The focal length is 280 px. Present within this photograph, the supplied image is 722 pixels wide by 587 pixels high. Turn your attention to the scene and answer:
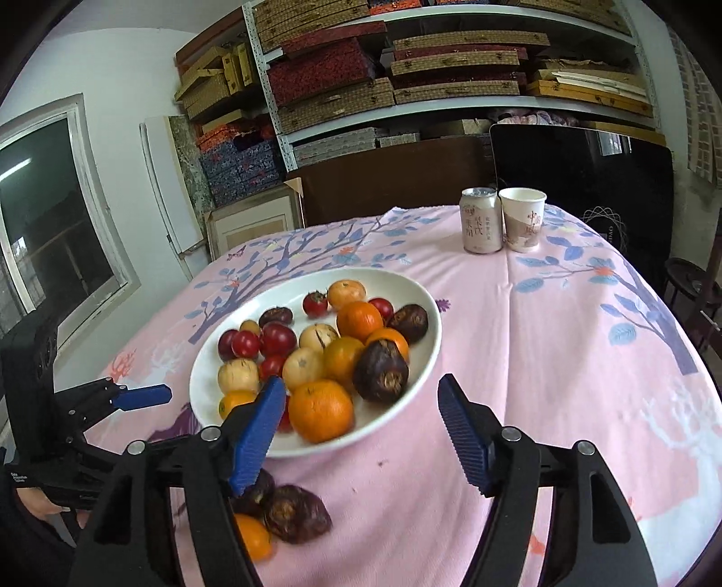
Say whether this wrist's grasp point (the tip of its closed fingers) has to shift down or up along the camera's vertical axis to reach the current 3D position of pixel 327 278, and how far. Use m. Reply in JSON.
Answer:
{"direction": "up", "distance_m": 0.075}

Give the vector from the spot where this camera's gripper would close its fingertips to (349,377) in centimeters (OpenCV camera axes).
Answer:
(-1.1, 1.4, 6.8)

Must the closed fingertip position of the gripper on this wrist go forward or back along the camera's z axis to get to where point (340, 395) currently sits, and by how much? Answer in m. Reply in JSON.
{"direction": "forward", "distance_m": 0.051}

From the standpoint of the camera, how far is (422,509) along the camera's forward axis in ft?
0.44

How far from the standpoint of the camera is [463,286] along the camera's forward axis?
32.7cm

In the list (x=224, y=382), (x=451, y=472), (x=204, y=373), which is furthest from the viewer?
(x=204, y=373)

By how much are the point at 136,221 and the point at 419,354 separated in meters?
1.50

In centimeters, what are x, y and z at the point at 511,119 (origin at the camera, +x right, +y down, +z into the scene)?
(62.6, -79.4, 84.8)

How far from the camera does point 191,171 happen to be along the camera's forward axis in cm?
126.3

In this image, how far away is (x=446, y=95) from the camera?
84.0 cm

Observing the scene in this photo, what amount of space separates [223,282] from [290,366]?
0.40 m

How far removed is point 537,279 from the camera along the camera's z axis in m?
0.29

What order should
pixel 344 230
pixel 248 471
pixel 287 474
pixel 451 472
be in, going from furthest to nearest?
pixel 344 230
pixel 287 474
pixel 451 472
pixel 248 471

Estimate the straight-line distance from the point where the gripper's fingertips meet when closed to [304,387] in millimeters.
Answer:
72

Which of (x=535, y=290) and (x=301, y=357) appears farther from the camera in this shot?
(x=535, y=290)

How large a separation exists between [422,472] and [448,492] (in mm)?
25

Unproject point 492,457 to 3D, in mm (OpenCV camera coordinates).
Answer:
(38, 44, 67)

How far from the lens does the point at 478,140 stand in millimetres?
901

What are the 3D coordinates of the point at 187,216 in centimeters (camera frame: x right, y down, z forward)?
(-100.7, -52.5, 130.9)

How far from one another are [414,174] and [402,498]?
1.15 meters

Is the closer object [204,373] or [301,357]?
[301,357]

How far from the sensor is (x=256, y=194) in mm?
1223

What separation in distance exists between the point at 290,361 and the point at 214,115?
1763 mm

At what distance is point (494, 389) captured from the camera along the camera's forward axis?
7.66 inches

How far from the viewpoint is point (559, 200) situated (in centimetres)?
83.0

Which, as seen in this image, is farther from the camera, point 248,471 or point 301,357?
point 301,357

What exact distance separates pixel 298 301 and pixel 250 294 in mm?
141
